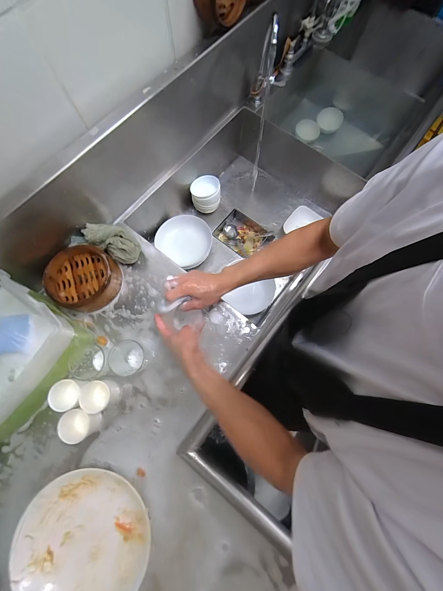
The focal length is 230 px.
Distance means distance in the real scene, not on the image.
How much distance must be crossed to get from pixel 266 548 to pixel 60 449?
497 mm

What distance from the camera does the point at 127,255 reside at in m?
0.60

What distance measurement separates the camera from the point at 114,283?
0.62 metres

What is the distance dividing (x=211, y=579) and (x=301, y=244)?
2.287 feet

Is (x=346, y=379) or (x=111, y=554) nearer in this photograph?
(x=346, y=379)

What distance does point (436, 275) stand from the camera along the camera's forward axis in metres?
0.18

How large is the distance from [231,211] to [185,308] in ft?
1.92

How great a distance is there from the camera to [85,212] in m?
0.60

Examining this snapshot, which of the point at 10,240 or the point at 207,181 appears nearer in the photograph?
the point at 10,240

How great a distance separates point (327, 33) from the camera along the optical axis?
0.81 m

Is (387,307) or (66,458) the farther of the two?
(66,458)

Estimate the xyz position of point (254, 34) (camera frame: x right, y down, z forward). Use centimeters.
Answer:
(9.6, -75.6, 66.9)

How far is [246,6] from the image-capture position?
616 millimetres

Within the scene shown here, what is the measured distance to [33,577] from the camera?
0.44 m

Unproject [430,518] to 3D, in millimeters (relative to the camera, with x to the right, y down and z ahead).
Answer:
(131, 141, 145)

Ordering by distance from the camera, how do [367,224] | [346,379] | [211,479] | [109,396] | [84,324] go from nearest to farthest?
1. [346,379]
2. [367,224]
3. [211,479]
4. [109,396]
5. [84,324]

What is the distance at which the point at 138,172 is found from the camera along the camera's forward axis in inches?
26.34

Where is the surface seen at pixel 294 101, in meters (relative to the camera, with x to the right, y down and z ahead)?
(0.329, -0.871, 1.037)

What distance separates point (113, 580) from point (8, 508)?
27.3 centimetres

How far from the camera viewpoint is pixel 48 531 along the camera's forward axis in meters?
0.47

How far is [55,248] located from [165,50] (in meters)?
0.58

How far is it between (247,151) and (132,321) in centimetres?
81.6

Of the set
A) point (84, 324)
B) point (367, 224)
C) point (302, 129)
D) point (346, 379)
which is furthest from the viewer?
point (302, 129)
